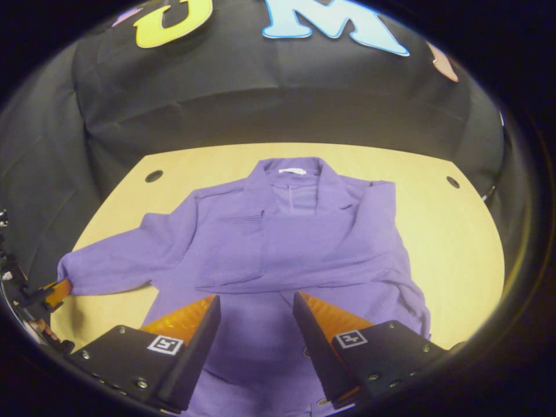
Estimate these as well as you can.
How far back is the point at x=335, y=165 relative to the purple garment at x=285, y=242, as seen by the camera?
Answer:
It's 15.3 cm deeper.
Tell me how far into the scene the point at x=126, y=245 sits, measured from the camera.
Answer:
I'd say 25.8 cm.
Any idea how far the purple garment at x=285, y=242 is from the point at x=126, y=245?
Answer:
Looks like 29.4 cm.
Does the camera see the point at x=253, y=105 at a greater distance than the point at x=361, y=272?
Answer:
Yes
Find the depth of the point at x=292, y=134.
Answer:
Maybe 46.9 cm.
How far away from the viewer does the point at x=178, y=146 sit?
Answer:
It's 50.1 cm away.
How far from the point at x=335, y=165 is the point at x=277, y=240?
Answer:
It's about 25.7 cm.
